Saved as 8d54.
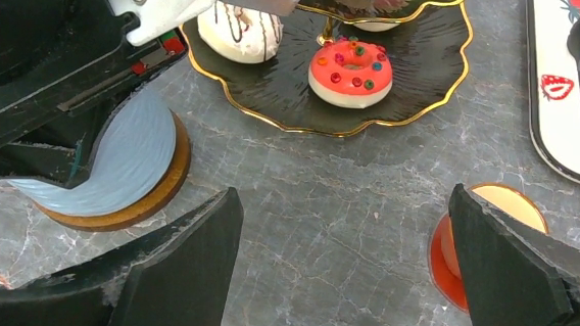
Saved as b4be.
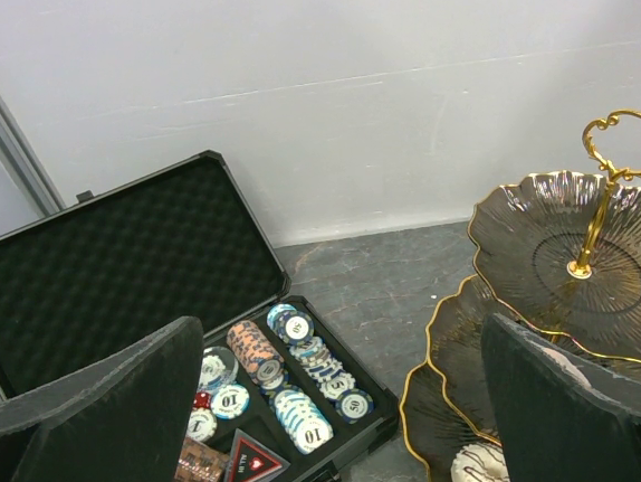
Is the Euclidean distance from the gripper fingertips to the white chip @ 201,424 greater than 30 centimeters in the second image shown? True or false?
true
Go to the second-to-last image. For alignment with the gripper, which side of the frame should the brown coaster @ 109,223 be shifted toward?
right
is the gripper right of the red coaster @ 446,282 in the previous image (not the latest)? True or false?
false
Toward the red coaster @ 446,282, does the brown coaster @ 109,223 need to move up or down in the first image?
down
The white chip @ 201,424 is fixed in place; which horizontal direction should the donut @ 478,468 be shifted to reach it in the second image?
left
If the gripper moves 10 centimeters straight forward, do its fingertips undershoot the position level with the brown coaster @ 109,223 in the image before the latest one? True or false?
false
